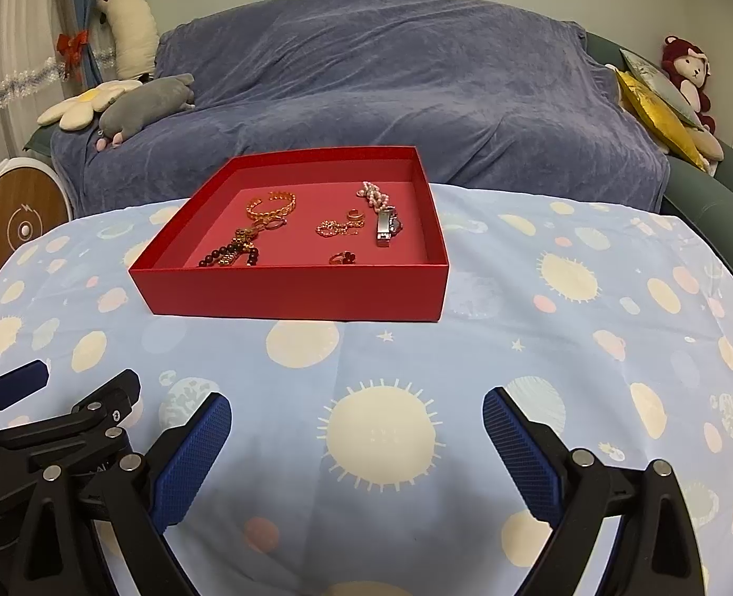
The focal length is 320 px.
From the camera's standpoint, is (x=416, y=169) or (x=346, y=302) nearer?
(x=346, y=302)

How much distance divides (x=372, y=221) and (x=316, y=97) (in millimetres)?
806

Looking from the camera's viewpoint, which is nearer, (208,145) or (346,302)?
(346,302)

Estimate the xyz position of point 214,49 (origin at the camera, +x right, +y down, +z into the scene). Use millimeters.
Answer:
(-676, -1134, 1027)

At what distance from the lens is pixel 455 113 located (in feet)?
2.453

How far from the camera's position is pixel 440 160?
0.765 m

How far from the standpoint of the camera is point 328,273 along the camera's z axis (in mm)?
199

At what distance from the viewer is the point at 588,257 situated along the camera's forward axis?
284mm

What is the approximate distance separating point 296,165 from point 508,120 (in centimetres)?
68.4

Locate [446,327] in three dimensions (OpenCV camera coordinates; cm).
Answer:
(5.6, 2.1, 22.4)

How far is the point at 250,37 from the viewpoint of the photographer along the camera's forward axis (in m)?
1.004

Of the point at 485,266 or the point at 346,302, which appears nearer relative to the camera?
the point at 346,302

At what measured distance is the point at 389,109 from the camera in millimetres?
754

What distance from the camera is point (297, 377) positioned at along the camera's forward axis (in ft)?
0.645

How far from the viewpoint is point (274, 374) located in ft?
0.648

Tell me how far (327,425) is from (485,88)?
117.5cm

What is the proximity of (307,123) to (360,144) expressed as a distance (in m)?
0.153
